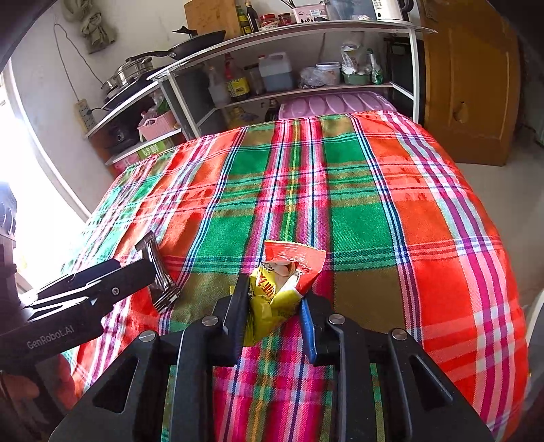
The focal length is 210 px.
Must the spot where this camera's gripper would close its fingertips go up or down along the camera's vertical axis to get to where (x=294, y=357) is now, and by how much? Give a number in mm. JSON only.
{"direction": "down", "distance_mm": 33}

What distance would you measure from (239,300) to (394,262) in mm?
97

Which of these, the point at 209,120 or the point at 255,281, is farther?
the point at 209,120

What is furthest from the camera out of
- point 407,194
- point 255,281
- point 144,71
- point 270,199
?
point 144,71

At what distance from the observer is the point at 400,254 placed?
11.8 cm

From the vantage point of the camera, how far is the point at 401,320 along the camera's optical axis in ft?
0.300

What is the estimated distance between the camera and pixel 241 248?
0.525ft

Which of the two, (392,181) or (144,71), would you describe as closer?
(392,181)

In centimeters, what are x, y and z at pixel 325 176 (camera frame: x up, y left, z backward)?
(4.9, -5.2, -18.6)

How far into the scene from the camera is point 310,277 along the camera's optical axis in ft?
0.317

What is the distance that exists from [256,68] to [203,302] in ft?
3.704

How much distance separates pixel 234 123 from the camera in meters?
1.118

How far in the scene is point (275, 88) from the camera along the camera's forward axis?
90.6cm

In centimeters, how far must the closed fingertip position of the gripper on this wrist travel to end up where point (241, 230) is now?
6.1

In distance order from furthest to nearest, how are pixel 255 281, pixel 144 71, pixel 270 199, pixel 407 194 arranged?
pixel 144 71
pixel 270 199
pixel 407 194
pixel 255 281

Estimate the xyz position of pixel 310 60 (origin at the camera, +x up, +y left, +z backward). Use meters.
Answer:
(0.922, -0.217, -0.852)

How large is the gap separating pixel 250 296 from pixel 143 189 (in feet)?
0.933

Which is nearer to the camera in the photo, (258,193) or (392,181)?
(392,181)

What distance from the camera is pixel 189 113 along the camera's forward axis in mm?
793

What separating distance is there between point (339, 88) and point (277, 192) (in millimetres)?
988

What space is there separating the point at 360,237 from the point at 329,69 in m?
1.041

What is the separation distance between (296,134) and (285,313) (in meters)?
0.230

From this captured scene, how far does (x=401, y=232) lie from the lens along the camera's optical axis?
127mm

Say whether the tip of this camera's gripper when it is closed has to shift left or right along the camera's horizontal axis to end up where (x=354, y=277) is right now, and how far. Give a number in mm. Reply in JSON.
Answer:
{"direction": "right", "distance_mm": 51}

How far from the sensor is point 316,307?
8.7 cm

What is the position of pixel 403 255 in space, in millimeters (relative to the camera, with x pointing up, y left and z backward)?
(-17, -87, -117)

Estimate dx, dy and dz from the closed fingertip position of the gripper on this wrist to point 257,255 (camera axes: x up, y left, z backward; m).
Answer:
(0.017, 0.010, -0.022)
